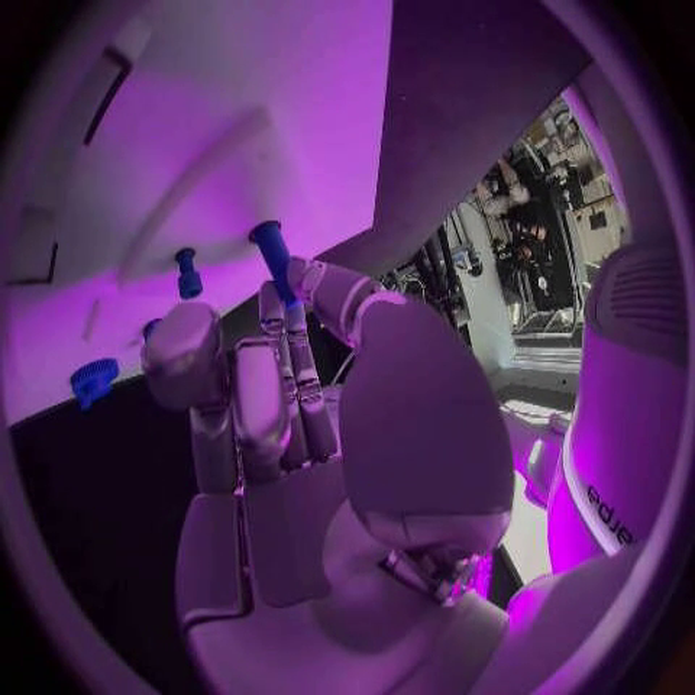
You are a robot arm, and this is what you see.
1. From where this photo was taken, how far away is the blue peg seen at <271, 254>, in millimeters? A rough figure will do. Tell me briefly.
Looks like 107 millimeters.
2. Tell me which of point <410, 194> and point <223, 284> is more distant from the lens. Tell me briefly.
Point <410, 194> is further.
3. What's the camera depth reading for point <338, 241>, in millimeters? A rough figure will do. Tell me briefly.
It's roughly 202 millimeters from the lens.
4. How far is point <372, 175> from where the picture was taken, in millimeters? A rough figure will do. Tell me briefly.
117 millimeters, roughly.
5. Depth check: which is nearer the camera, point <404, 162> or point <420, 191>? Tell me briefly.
That would be point <404, 162>.
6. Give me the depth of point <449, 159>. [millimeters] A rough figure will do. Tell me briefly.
Its depth is about 125 millimeters.
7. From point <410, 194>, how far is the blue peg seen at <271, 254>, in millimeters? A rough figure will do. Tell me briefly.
I'd say 150 millimeters.
